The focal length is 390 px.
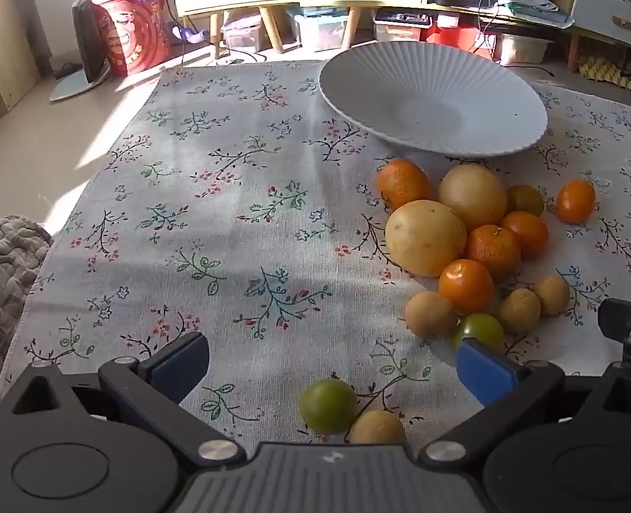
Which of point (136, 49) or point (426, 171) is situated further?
point (136, 49)

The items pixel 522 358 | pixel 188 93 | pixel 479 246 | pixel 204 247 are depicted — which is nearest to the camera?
pixel 522 358

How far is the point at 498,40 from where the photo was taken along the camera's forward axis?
1.047 m

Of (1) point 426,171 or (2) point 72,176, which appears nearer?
(1) point 426,171

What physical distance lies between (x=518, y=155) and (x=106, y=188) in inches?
14.07

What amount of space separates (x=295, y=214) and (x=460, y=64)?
0.259 m

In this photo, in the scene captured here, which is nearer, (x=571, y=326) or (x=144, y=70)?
(x=571, y=326)

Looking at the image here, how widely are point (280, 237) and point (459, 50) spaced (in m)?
0.297

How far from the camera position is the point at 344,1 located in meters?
0.983

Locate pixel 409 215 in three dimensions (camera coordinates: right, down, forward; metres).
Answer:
(0.055, -0.024, 0.224)

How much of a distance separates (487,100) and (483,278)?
8.82 inches

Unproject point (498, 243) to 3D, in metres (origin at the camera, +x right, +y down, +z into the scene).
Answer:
(0.110, -0.008, 0.215)

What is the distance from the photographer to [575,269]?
0.734 ft

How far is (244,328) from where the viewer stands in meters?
0.217

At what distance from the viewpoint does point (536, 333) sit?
0.667 ft

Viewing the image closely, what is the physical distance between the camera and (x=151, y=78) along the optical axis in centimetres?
113.6

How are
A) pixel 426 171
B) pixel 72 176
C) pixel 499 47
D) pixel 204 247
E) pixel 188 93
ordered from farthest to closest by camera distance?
pixel 499 47 > pixel 72 176 > pixel 188 93 > pixel 426 171 > pixel 204 247

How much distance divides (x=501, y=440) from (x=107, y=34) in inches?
58.35

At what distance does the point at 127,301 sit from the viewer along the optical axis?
8.82 inches

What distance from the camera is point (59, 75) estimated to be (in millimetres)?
1287

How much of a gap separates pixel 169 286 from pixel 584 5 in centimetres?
144.5

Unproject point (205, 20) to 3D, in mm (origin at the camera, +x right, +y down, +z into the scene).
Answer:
(-374, -775, 1071)

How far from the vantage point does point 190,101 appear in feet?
1.211
